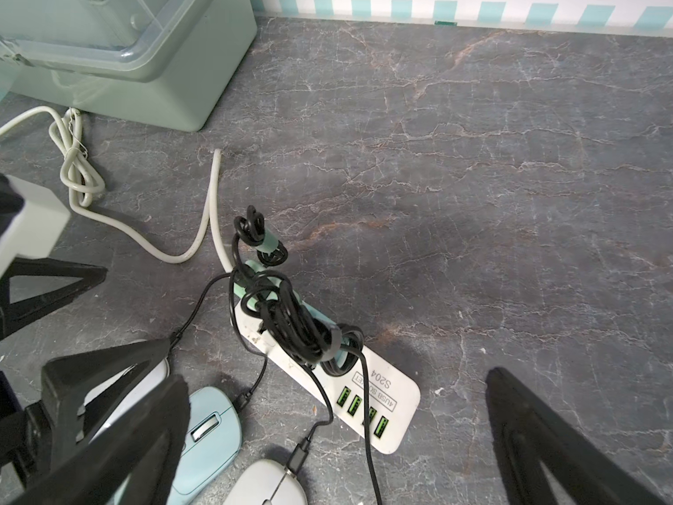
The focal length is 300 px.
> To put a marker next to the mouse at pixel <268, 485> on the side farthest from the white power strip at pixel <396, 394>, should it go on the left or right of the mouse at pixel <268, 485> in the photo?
left
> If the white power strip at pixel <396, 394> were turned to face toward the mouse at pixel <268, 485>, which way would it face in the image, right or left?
left
